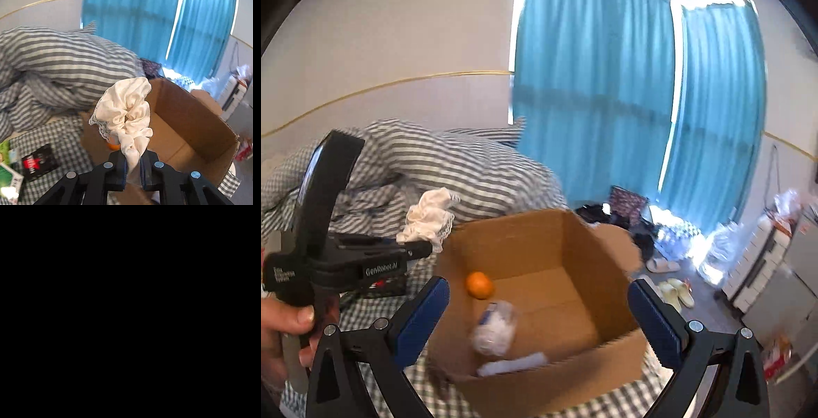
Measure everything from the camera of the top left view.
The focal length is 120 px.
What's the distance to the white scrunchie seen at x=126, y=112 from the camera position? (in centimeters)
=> The white scrunchie seen at x=126, y=112 sits about 10.0 centimeters away.
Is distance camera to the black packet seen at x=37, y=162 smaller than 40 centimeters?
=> Yes
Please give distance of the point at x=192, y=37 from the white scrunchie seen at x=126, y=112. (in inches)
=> Roughly 83.7 inches.
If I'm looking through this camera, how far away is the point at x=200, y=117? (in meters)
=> 0.274 meters, roughly.
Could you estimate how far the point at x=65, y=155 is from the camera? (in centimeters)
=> 29.2 centimeters, roughly.
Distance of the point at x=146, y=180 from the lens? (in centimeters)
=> About 6.2 centimeters.
